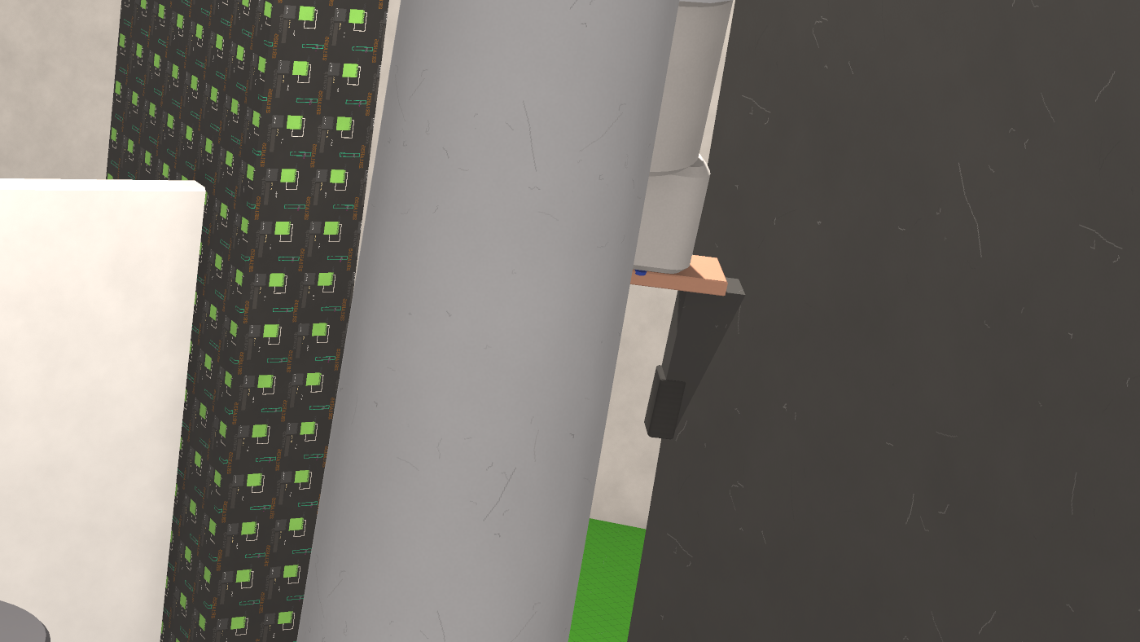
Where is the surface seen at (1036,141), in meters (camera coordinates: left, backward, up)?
(-0.212, -0.949, 0.081)

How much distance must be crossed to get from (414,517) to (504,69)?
0.111 m

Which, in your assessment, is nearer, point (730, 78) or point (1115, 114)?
point (1115, 114)

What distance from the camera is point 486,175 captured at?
504mm

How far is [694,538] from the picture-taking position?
1.180m

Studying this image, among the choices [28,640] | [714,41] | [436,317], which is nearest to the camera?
[436,317]

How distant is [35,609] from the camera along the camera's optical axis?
2.497 m

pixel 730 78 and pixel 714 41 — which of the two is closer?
pixel 714 41

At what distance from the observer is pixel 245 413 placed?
241.4 cm

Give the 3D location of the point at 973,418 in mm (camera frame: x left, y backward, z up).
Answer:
(-190, -988, -46)

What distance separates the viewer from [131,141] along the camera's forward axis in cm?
264.1

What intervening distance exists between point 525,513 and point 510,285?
5.7 centimetres

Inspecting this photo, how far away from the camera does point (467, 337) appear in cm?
50.7

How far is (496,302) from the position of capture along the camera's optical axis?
50.6 centimetres

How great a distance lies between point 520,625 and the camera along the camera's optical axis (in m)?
0.521

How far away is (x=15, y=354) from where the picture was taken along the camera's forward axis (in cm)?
238.3

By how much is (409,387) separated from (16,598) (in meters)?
2.087

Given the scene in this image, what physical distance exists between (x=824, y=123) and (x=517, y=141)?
0.593m

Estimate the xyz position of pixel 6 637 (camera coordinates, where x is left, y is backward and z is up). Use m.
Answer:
(0.240, -0.890, -0.135)

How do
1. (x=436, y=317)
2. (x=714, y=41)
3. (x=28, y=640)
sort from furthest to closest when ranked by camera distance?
1. (x=28, y=640)
2. (x=714, y=41)
3. (x=436, y=317)

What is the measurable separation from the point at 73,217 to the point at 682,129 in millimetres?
1738

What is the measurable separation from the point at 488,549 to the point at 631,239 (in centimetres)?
8.6
